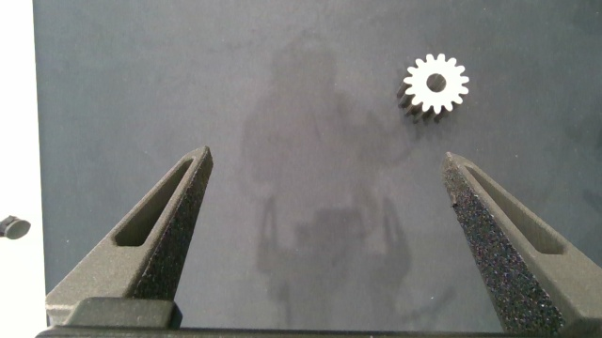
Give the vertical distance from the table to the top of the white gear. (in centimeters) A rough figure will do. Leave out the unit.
3
